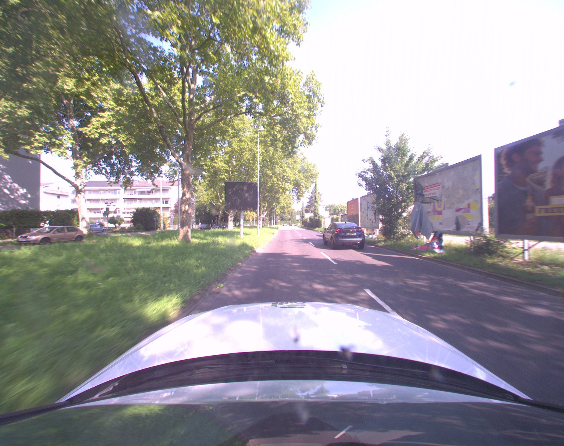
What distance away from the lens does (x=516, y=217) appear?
6.03m

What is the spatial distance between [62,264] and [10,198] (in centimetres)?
3054

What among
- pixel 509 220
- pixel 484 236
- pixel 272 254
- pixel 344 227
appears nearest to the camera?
pixel 509 220

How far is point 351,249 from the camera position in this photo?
10.9 metres

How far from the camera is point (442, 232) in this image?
893 centimetres

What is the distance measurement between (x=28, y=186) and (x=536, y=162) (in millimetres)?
41687

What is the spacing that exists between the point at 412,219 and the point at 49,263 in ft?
45.1

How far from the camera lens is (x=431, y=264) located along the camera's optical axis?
6844mm

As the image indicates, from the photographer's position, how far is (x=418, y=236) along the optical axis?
10544mm

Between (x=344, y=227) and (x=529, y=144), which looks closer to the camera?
(x=529, y=144)

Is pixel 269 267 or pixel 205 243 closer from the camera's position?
pixel 269 267

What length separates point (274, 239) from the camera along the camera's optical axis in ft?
62.2

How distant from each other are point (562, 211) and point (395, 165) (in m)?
6.96

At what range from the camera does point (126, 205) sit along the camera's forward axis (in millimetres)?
61633

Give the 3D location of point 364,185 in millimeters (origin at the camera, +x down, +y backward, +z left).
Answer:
(-2405, -14104, -5266)

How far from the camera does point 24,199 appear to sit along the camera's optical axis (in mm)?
24479

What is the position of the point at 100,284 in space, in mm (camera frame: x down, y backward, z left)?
(1084, -3698, 3249)

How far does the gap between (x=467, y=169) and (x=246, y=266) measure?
8678mm

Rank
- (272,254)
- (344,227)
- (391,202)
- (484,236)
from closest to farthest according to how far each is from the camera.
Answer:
1. (484,236)
2. (272,254)
3. (344,227)
4. (391,202)

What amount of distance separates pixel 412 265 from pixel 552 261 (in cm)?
298

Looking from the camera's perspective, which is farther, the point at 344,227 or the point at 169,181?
the point at 169,181

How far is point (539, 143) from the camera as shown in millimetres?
5442

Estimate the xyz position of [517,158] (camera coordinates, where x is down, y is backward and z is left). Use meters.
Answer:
(-1.76, -5.97, -6.56)
